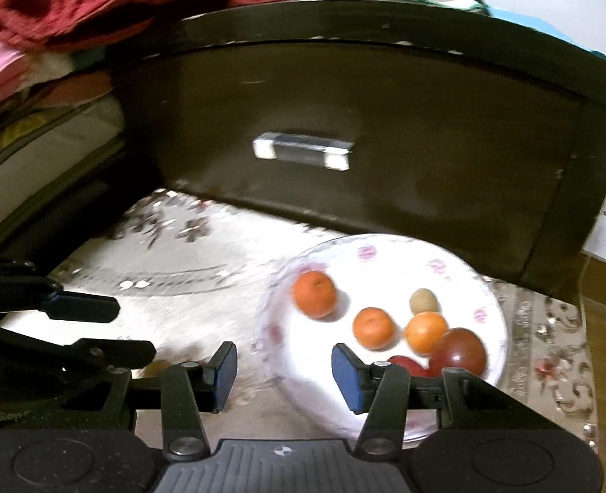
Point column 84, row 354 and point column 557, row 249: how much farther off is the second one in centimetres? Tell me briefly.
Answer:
9.6 centimeters more distance.
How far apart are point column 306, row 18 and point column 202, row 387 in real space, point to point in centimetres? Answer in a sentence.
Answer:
I'd say 25.6 centimeters.
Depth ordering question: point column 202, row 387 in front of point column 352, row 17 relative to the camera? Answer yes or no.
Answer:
Yes
